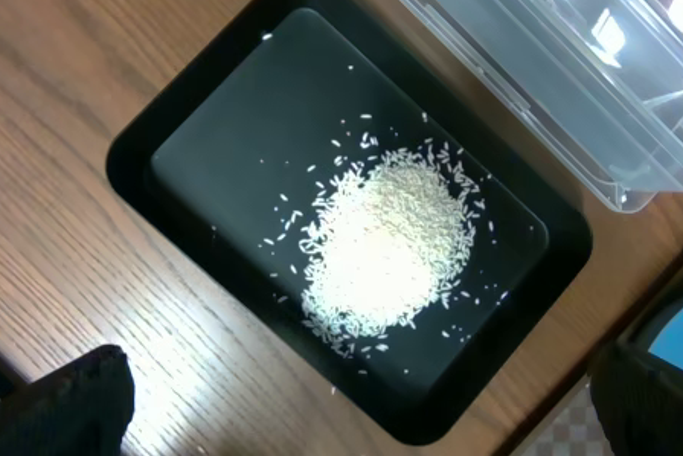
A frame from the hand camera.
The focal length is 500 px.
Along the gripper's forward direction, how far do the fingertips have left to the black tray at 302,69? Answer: About 28.1 cm.
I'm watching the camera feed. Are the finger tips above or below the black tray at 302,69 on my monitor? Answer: Below.
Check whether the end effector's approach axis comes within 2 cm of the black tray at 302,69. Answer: nope
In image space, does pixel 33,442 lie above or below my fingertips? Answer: Below.
